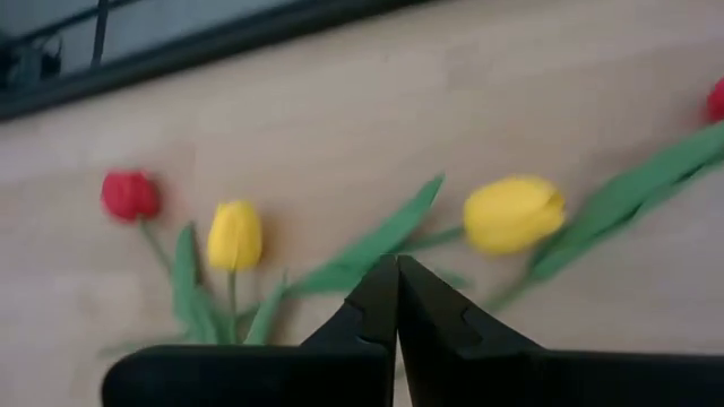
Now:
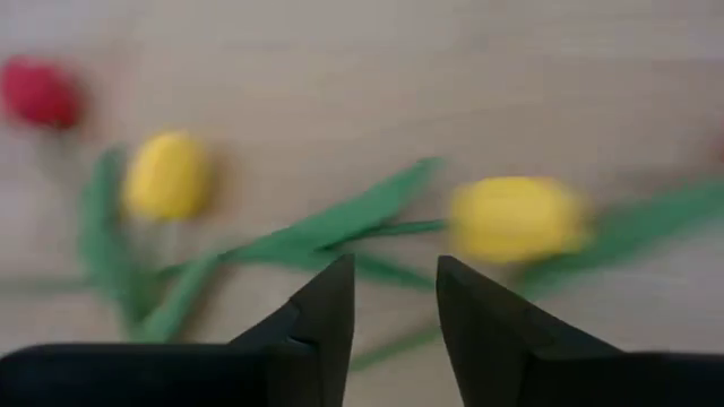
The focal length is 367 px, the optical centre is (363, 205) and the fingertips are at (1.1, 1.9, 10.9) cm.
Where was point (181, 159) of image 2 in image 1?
[243, 220]
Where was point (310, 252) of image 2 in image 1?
[356, 274]
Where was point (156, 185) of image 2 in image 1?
[226, 245]
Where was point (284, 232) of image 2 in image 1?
[331, 262]
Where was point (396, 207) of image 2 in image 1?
[416, 222]
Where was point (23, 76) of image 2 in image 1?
[117, 183]
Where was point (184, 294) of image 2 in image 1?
[260, 328]
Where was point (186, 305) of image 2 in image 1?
[264, 336]
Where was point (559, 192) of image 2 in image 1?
[540, 181]
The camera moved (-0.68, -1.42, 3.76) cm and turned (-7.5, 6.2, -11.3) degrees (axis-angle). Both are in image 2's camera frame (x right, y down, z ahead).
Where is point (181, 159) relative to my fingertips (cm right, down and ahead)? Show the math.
Match in image 1: (243, 220)
Lens distortion: small
Corrected for the turn = (243, 220) rotated by (7.5, -6.2, 11.3) degrees = (201, 143)
Parallax in x = 201 - 181 = 20 px
Pixels from centre = 201 - 363 = -162 px
Depth = (focal length * move right - pixels from centre * move ahead) / parallax = (367 * (-0.68) - (-162) * 3.76) / 20 = (-249.56 - (-609.12)) / 20 = 359.56 / 20 = 18.0 cm
Right of the camera = (x - centre x) * depth / focal length = (181 - 363) * 18.0 / 367 = -8.9 cm
Down from the camera = (y - centre y) * depth / focal length = (159 - 205) * 18.0 / 367 = -2.3 cm
From the fingertips = (right, down, depth) - fingertips = (-8.9, -2.3, 18.0) - (1.1, 1.9, 10.9) = (-10.0, -4.2, 7.1) cm
Between the fingers? no
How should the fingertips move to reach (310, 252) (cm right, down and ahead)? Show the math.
Match in image 1: (356, 274)
Lens distortion: small
Corrected for the turn = (356, 274) rotated by (7.5, -6.2, 11.3) degrees = (308, 219)
Parallax in y = 219 - 252 = -33 px
Pixels from centre = 219 - 205 = 14 px
Depth = (focal length * move down - pixels from centre * move ahead) / parallax = (367 * (-1.42) - 14 * 3.76) / (-33) = (-521.14 - 52.64) / (-33) = -573.78 / (-33) = 17.4 cm
Right of the camera = (x - centre x) * depth / focal length = (310 - 363) * 17.4 / 367 = -2.5 cm
Down from the camera = (y - centre y) * depth / focal length = (252 - 205) * 17.4 / 367 = 2.2 cm
From the fingertips = (right, down, depth) - fingertips = (-2.5, 2.2, 17.4) - (1.1, 1.9, 10.9) = (-3.6, 0.3, 6.5) cm
Between the fingers? no
